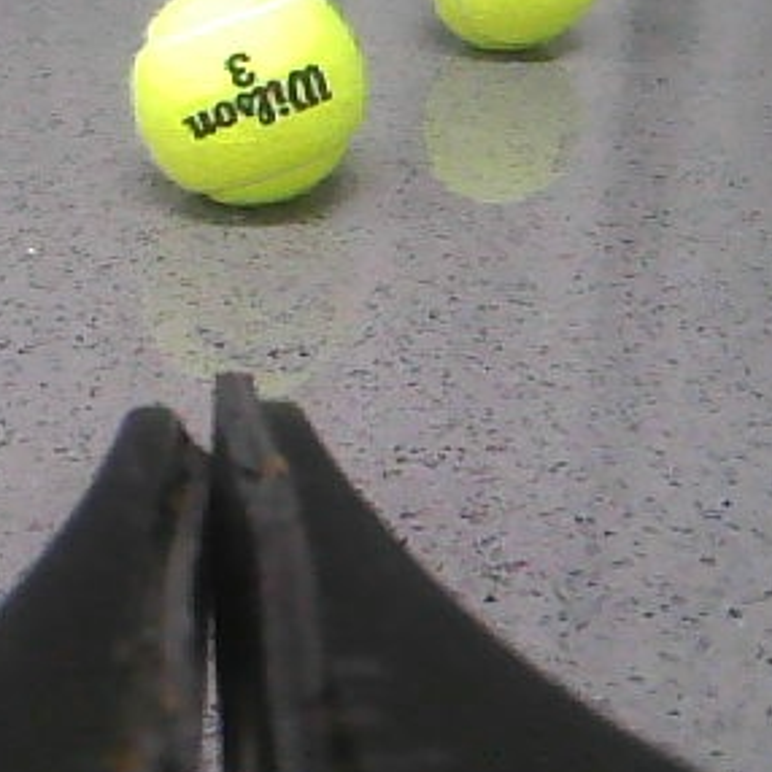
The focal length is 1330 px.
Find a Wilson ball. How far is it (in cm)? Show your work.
Position in the image: (246, 74)
Edges: (142, 46), (355, 132)
Size in pixels = sqrt((355 - 142)^2 + (132 - 46)^2) = 230 px
True size: about 6.4 cm
Depth = focal length * true size / size in pixels = 1330 * 6.4 / 230 = 37.0 cm
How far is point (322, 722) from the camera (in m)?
0.066
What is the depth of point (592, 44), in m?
0.541
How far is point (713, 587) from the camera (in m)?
0.235
